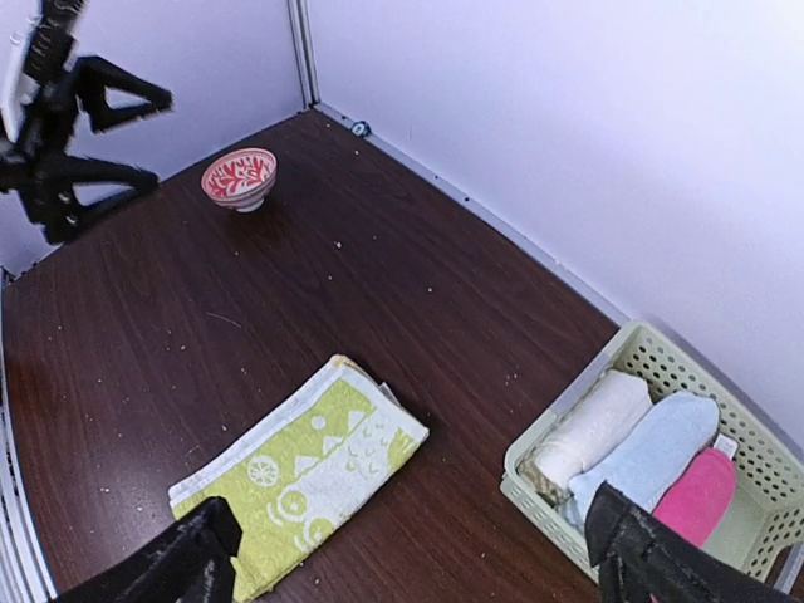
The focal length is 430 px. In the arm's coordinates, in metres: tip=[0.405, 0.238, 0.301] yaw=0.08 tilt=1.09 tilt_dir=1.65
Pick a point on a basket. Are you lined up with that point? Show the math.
Basket: at (763, 471)
Where the gripper would land if it went straight down: (416, 570)
Gap right in the picture ≈ 0.358 m
Gap up in the picture ≈ 0.035 m
Picture right, in the arm's axes = (cos(yaw), sin(yaw)) = (cos(0.08), sin(0.08)) = (0.997, 0.080)
Picture up, in the arm's axes = (-sin(yaw), cos(yaw)) = (-0.080, 0.997)
Move = gap right * picture right + gap up * picture up = 0.358 * (0.997, 0.080) + 0.035 * (-0.080, 0.997) = (0.354, 0.064) m
Goal = tip + move = (0.405, 0.238) + (0.354, 0.064) = (0.759, 0.302) m
Distance to move = sqrt(0.354^2 + 0.064^2) = 0.360 m
Lined up (within 0.02 m)? 0.360 >= 0.02, so no
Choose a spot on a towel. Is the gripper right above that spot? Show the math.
Towel: at (305, 467)
Where the gripper would land if it went straight down: (416, 570)
Gap right in the picture ≈ -0.101 m
Gap up in the picture ≈ 0.093 m
Picture right, in the arm's axes = (cos(yaw), sin(yaw)) = (cos(0.08), sin(0.08)) = (0.997, 0.080)
Picture up, in the arm's axes = (-sin(yaw), cos(yaw)) = (-0.080, 0.997)
Move = gap right * picture right + gap up * picture up = -0.101 * (0.997, 0.080) + 0.093 * (-0.080, 0.997) = (-0.108, 0.085) m
Goal = tip + move = (0.405, 0.238) + (-0.108, 0.085) = (0.297, 0.323) m
Distance to move = sqrt((-0.108)^2 + 0.085^2) = 0.137 m
Lined up (within 0.02 m)? 0.137 >= 0.02, so no
